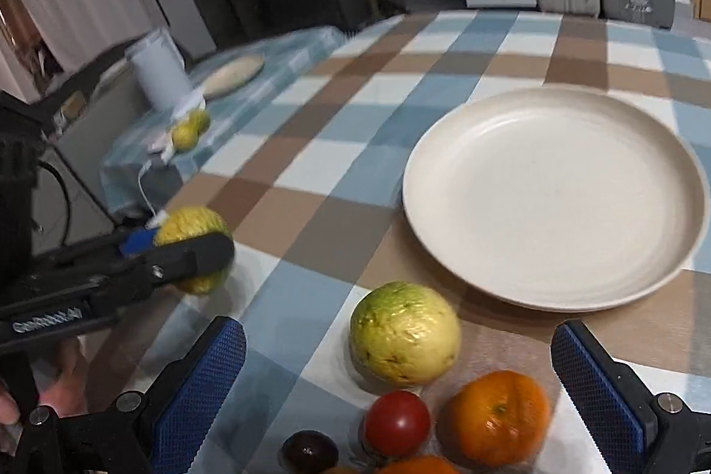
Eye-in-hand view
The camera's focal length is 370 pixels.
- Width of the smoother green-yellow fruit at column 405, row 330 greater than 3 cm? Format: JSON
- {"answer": true}
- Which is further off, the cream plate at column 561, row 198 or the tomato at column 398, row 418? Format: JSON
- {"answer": "cream plate"}
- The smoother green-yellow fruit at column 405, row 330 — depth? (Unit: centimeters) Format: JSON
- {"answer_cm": 14.7}
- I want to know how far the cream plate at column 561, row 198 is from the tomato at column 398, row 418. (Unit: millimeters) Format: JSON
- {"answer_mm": 167}
